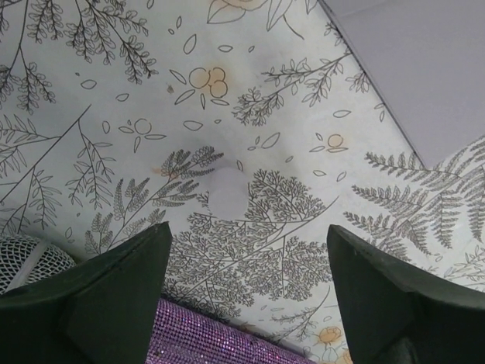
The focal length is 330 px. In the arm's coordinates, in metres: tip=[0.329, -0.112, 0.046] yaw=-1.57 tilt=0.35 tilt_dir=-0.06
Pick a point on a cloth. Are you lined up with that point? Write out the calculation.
Cloth: at (98, 98)
Going straight down, the gripper lands at: (245, 190)
Error right in the picture ≈ -0.068 m
Error up in the picture ≈ 0.051 m
Picture right, in the arm's axes = (cos(yaw), sin(yaw)) = (cos(-1.57), sin(-1.57)) = (0.001, -1.000)
Picture up, in the arm's axes = (-sin(yaw), cos(yaw)) = (1.000, 0.001)
Move = error right × picture right + error up × picture up = -0.068 × (0.001, -1.000) + 0.051 × (1.000, 0.001) = (0.051, 0.068) m
New position = tip + move = (0.329, -0.112) + (0.051, 0.068) = (0.380, -0.044) m
Length of the move = √(0.051² + 0.068²) = 0.085 m
Lined up (within 0.02 m)? 0.085 ≥ 0.02, so no
